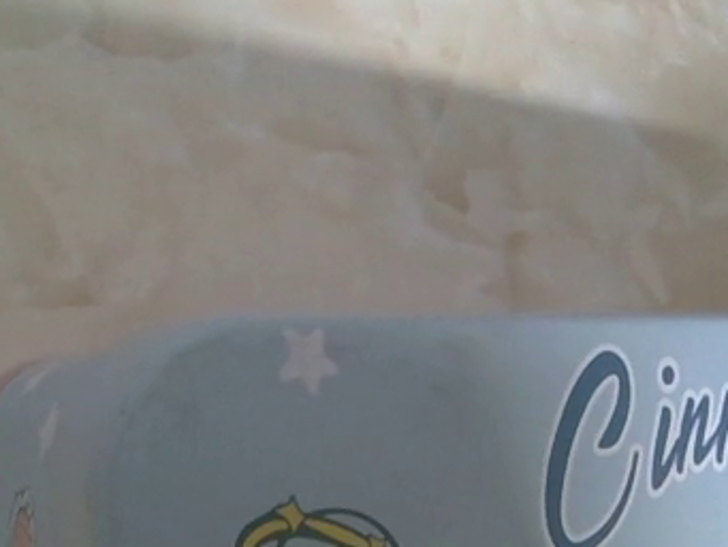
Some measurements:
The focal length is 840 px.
<question>Which is closer to the camera if you compare the spot at [483, 280] and the spot at [120, 428]?</question>
<answer>spot at [120, 428]</answer>
<question>Distance, the spot at [120, 428] to the spot at [235, 415]? I need it in cm. Just the number.</question>
<answer>1.0</answer>
<question>What is the depth value of the spot at [385, 186]? I need it in cm. Just the number.</question>
<answer>17.7</answer>
